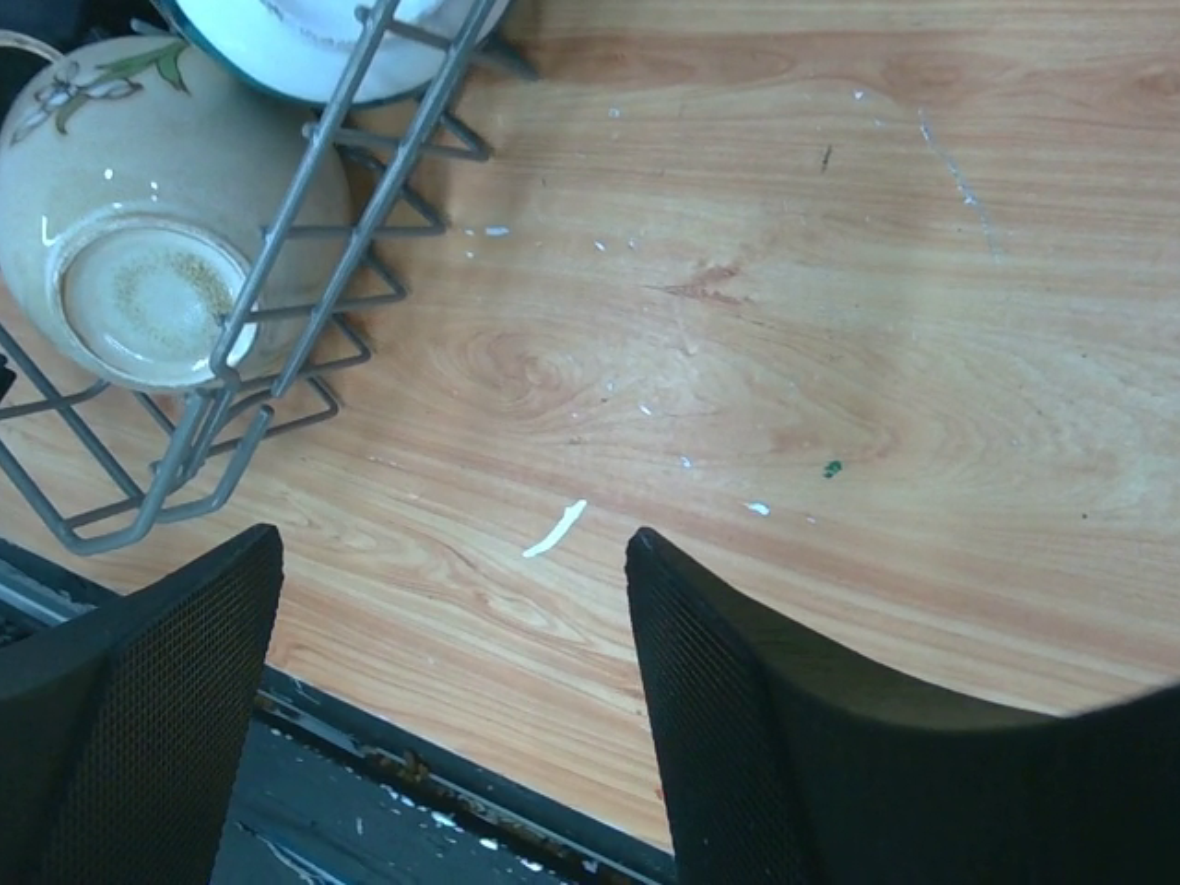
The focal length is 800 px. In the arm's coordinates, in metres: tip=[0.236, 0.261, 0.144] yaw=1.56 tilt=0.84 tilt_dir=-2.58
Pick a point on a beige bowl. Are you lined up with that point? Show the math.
Beige bowl: at (146, 155)
Where the gripper would land if it went straight down: (669, 435)
Offset right in the image: about -0.118 m
Offset up in the image: about 0.083 m
Image right, in the arm's axes = (cos(yaw), sin(yaw)) = (cos(1.56), sin(1.56)) = (0.011, 1.000)
Image up, in the arm's axes = (-sin(yaw), cos(yaw)) = (-1.000, 0.011)
Move = offset right * image right + offset up * image up = -0.118 * (0.011, 1.000) + 0.083 * (-1.000, 0.011) = (-0.084, -0.117) m
New position = tip + move = (0.236, 0.261) + (-0.084, -0.117) = (0.152, 0.144) m
Distance to move = sqrt((-0.084)^2 + (-0.117)^2) = 0.144 m
Lined up (within 0.02 m)? 0.144 >= 0.02, so no
